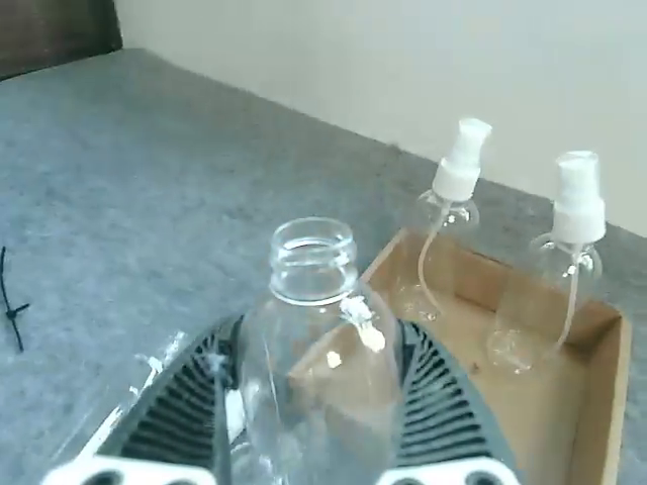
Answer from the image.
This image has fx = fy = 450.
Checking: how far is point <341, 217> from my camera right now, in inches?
approx. 15.5 inches
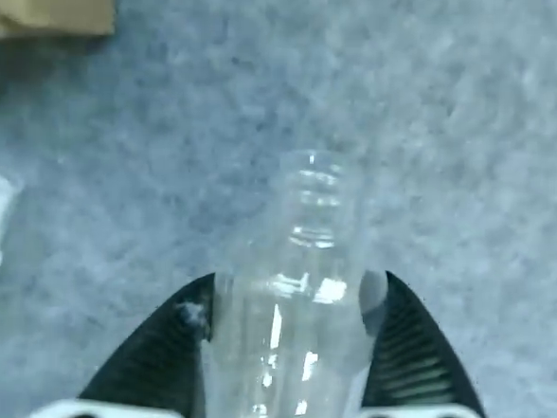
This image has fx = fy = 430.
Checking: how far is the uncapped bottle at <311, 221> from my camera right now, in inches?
approx. 4.7 inches
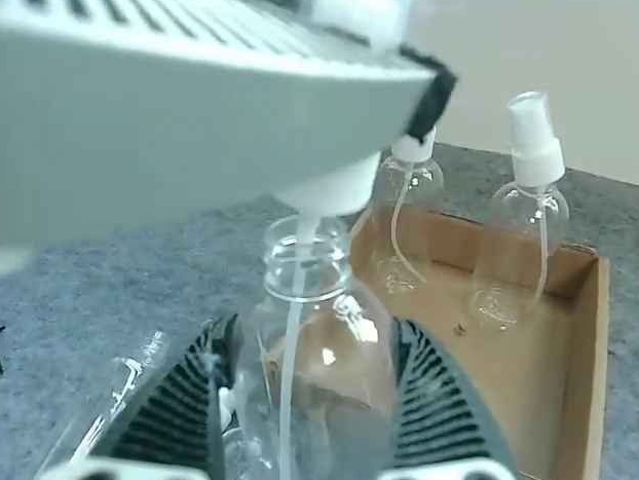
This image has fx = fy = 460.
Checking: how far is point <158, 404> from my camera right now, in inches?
approx. 3.4 inches
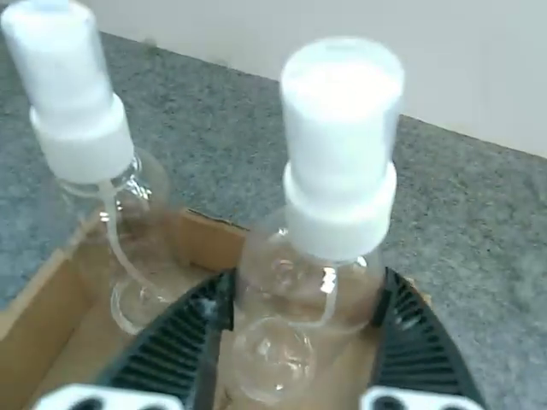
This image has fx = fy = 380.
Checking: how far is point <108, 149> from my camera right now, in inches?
approx. 3.9 inches
